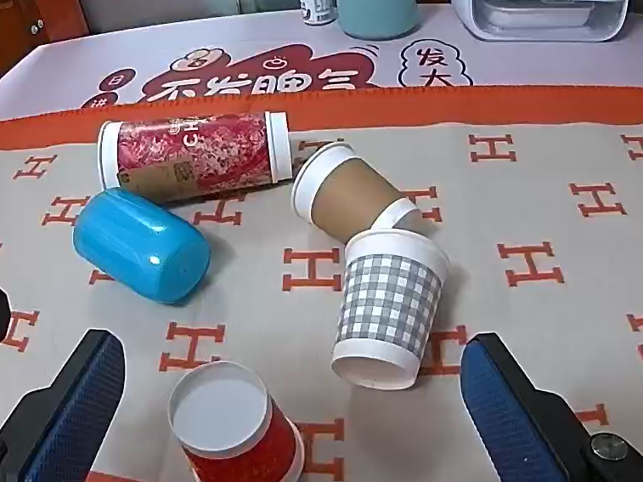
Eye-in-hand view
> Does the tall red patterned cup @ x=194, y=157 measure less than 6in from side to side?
Yes
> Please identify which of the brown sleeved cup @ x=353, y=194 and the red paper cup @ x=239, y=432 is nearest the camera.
The red paper cup
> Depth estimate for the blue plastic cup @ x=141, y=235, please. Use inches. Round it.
About 15in
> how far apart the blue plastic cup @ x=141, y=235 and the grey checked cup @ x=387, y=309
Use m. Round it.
About 0.20m
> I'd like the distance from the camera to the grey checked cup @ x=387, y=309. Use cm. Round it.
About 31cm
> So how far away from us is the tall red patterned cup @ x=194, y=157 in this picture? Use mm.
About 453mm
